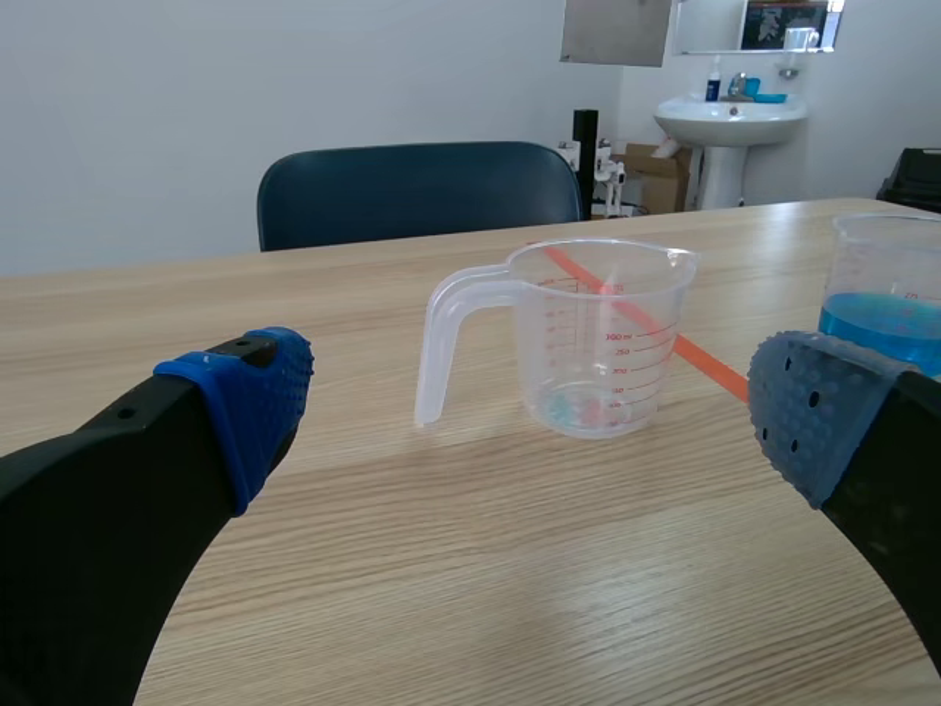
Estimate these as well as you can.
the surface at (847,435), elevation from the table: 12.5 centimeters
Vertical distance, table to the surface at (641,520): 0.0 centimeters
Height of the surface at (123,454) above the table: 13.3 centimeters
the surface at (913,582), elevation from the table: 11.0 centimeters
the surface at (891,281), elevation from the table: 6.7 centimeters
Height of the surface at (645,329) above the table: 7.0 centimeters
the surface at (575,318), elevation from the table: 7.6 centimeters
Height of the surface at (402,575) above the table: 0.0 centimeters
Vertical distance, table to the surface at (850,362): 13.6 centimeters
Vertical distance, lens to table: 17.8 centimeters
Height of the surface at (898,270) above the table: 7.4 centimeters
